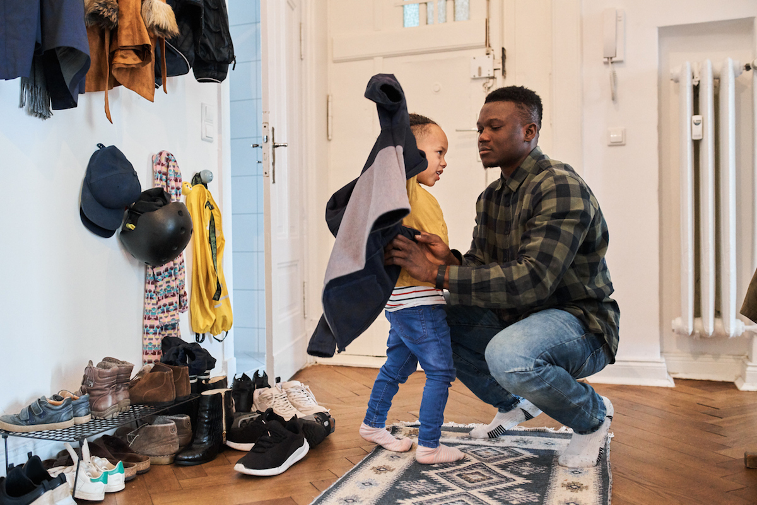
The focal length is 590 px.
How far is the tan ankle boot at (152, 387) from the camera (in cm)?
181.3
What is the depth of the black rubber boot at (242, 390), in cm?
211.1
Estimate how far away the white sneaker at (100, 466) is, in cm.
156.8
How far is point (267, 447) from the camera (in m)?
1.70
